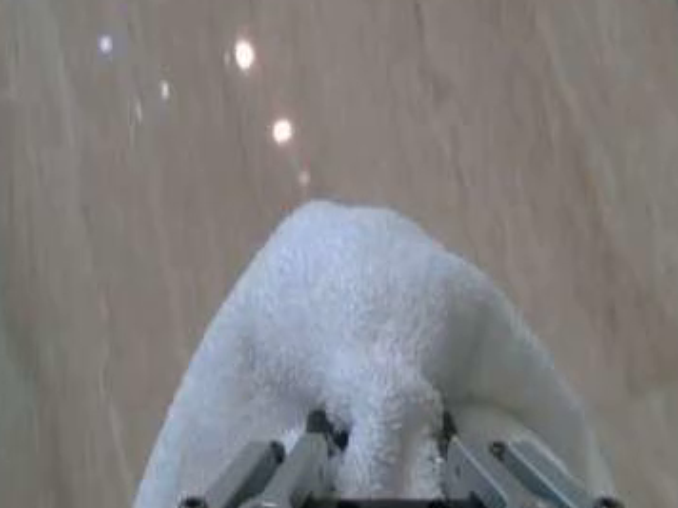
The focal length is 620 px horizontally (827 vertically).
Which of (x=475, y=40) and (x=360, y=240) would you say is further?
(x=475, y=40)

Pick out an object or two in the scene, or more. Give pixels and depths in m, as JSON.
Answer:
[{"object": "towel", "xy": [368, 330], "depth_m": 0.192}]

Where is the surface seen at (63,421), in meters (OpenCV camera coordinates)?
(-0.157, 0.072, 0.356)

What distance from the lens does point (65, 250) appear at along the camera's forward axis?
1.202ft

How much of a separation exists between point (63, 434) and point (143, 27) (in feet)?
0.613

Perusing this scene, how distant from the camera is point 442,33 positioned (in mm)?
361

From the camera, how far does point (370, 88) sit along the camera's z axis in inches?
14.21

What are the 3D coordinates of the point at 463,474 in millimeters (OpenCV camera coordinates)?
(32, 42, 158)

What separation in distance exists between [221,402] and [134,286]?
0.173m

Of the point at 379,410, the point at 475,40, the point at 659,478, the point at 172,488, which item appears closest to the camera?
the point at 379,410

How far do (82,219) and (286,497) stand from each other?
0.890ft

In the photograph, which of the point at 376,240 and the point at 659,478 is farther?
the point at 659,478

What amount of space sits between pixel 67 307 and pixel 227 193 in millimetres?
106

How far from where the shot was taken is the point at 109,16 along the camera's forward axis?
38.0 cm

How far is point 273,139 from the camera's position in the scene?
363 mm

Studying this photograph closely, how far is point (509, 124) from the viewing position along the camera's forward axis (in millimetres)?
351

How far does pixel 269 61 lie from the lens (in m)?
0.368

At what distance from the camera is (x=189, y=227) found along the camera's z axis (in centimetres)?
36.1
